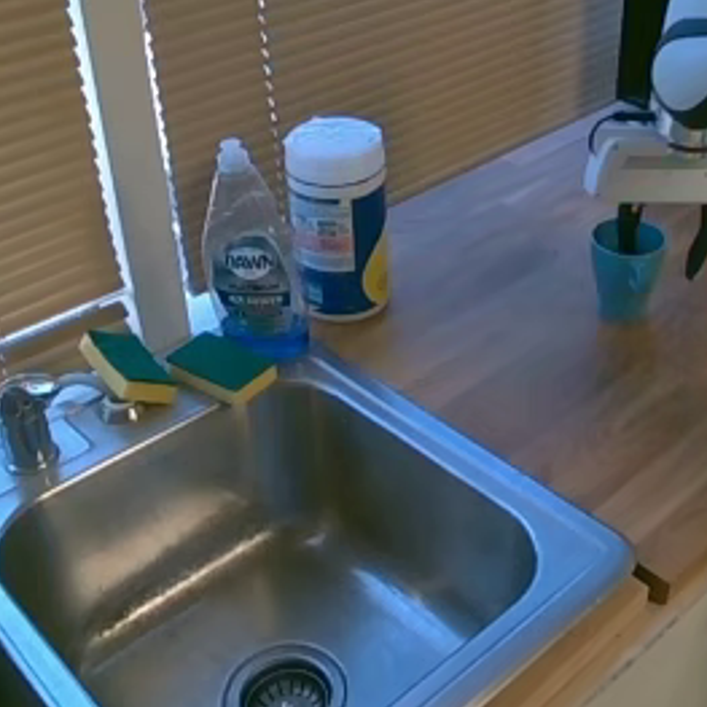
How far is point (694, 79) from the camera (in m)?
0.933
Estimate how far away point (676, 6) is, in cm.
104.9
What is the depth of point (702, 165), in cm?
113.0
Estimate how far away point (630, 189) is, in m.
1.129
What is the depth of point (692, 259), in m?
1.201
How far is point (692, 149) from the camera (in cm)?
110.5
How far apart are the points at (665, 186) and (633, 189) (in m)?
0.035
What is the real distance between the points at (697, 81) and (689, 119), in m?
0.038
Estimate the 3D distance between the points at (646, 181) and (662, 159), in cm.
2.7
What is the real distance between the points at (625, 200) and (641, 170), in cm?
3.6
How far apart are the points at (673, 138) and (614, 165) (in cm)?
6.5
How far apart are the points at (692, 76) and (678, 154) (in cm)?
18.3
